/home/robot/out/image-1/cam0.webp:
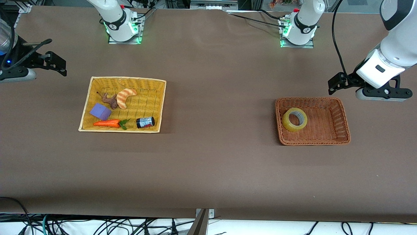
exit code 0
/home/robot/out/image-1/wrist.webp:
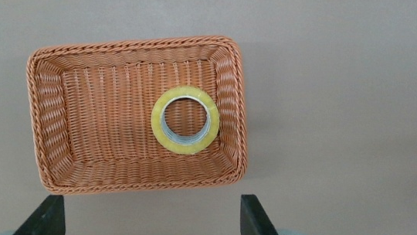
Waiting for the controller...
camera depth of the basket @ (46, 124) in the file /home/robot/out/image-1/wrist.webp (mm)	495
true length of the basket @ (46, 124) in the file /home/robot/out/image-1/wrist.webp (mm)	342
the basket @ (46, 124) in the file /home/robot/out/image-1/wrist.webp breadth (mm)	243
